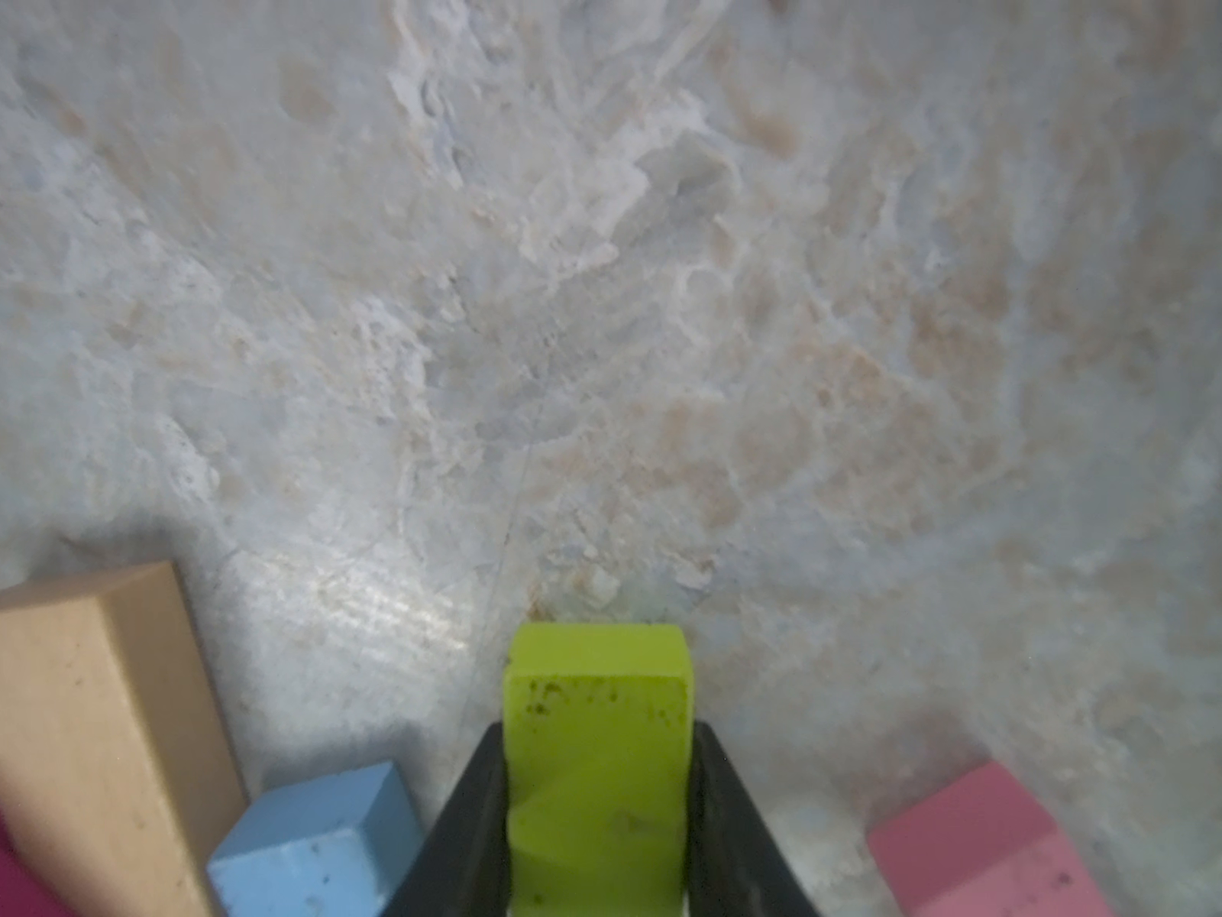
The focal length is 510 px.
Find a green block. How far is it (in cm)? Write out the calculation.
Position in the image: (599, 682)
Endpoints: (508, 770), (688, 770)
Size in the image = 688 - 508 = 180 px
Physical size ≈ 2.9 cm
Depth = focal length · physical size / size in the image = 510 · 2.9 / 180 = 8.2 cm
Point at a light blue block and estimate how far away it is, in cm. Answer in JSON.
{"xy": [318, 851], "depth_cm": 9.0}
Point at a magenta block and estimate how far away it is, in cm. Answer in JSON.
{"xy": [975, 854], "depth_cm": 8.8}
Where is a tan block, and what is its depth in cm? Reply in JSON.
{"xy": [69, 660], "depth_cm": 8.3}
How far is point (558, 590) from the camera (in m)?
0.095
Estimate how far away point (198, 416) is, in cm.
8.9
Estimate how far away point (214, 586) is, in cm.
9.5
